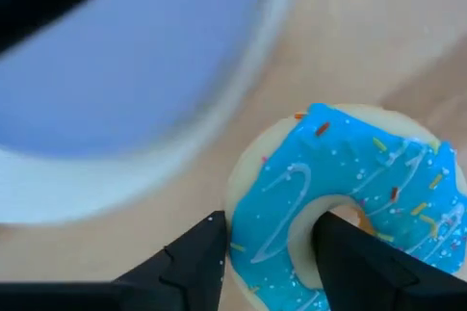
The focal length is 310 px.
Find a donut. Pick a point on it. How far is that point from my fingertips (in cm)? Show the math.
Where the fingertips would meet: pixel (272, 226), depth ≈ 11.0 cm
Donut: pixel (351, 155), depth ≈ 8.6 cm
Ahead = object depth - fingertip depth = 8.6 - 11.0 = -2.4 cm
Right of the fingertips ≈ 2.0 cm
Down from the fingertips ≈ -2.4 cm
Distance = √(ahead² + right² + down²) = √((-2.4)² + 2.0² + (-2.4)²) = 3.9 cm
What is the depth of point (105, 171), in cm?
18.5
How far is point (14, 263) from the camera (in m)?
0.22
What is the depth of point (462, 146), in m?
0.16
